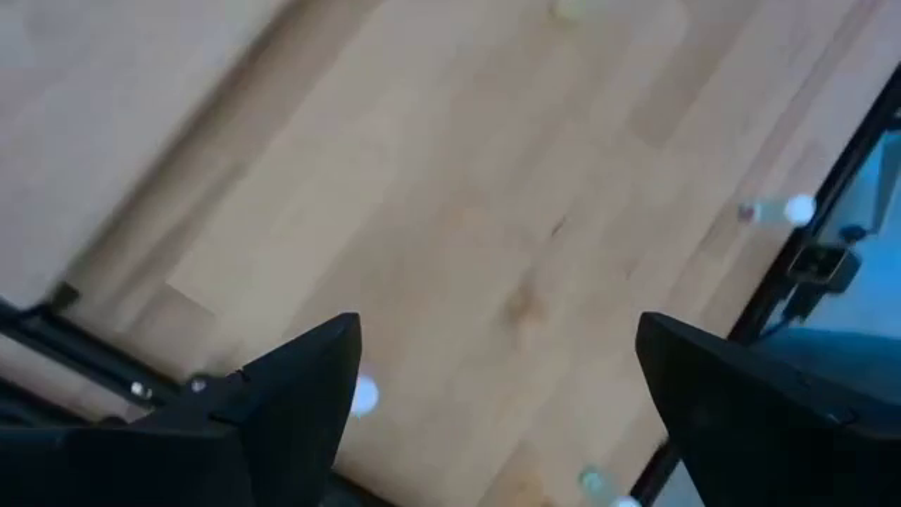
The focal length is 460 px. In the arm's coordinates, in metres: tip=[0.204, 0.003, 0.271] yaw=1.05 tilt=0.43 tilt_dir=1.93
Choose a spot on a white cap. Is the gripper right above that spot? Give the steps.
White cap: pixel (363, 409)
Going straight down, the gripper lands at: (372, 273)
Error right in the picture: about -0.014 m
Error up in the picture: about -0.094 m
Picture right, in the arm's axes = (cos(yaw), sin(yaw)) = (cos(1.05), sin(1.05)) = (0.498, 0.867)
Picture up, in the arm's axes = (-sin(yaw), cos(yaw)) = (-0.867, 0.498)
Move = error right * picture right + error up * picture up = -0.014 * (0.498, 0.867) + (-0.094) * (-0.867, 0.498) = (0.075, -0.059) m
Target = tip + move = (0.204, 0.003) + (0.075, -0.059) = (0.279, -0.056) m
Distance to move = sqrt(0.075^2 + (-0.059)^2) = 0.095 m
Lined up (within 0.02 m)? 0.095 >= 0.02, so no
